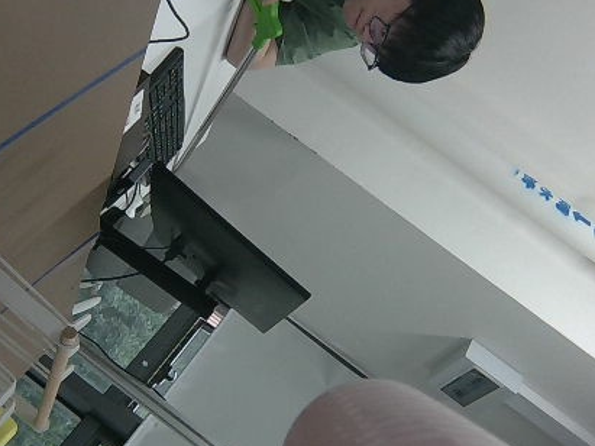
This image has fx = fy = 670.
[request] The point at 309,427 — depth? Answer in mm. Return JSON.
[reply] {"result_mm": 220}
[request] How far from the point at 65,52 is the point at 323,32? Answer in mm. Return JSON.
[reply] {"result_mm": 915}
[request] What distance is the point at 410,118 from the camera at? Answer in mm. Return JSON.
[reply] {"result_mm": 2608}
[request] How far from the camera would you say the point at 65,52 is? Answer in mm. Return JSON.
[reply] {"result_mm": 627}
[request] Is the point at 323,32 nearer to the camera than the point at 77,128, or the other way round? Return JSON.
[reply] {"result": "point at 77,128"}
[request] How far away from the viewer does the point at 461,6 sit? Answer in mm. Return JSON.
[reply] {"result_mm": 1242}
